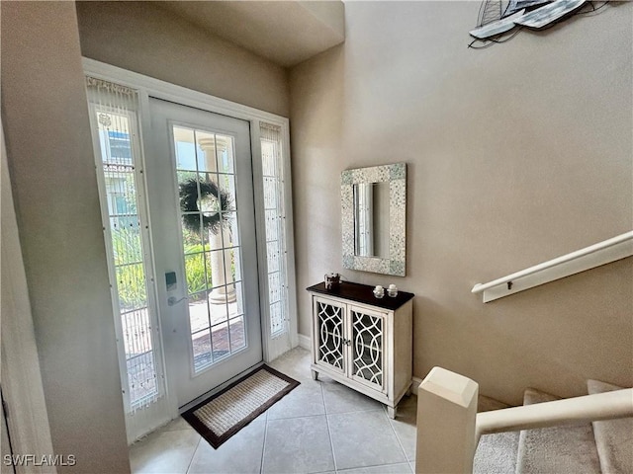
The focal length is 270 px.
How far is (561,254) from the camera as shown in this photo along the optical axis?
1.53 meters

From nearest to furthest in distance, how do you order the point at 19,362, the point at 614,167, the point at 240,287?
the point at 19,362
the point at 614,167
the point at 240,287

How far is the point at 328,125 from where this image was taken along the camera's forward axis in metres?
2.37

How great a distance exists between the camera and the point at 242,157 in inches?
90.0

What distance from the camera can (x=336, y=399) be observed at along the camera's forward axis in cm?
209

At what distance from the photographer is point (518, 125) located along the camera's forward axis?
1.58m

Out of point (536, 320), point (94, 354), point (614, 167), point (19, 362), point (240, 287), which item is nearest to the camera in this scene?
point (19, 362)

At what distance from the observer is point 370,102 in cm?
212

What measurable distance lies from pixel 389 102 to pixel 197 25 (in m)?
1.48

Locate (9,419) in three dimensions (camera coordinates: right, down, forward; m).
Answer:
(-0.99, 0.59, 0.87)

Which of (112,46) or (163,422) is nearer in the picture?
(112,46)

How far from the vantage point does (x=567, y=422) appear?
18.1 inches

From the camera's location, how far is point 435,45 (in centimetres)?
182

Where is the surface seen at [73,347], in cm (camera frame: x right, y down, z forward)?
(-88, 40, 99)

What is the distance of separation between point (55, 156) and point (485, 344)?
7.96 ft

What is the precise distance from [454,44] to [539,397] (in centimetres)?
224

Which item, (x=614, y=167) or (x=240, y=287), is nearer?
(x=614, y=167)

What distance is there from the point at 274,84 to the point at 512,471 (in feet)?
10.4

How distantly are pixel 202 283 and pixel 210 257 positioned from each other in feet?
0.69

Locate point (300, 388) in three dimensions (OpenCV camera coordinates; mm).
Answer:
(-134, 1245, 2223)

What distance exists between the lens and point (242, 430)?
5.95 ft

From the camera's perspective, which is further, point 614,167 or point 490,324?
point 490,324

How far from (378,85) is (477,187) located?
1.06 metres
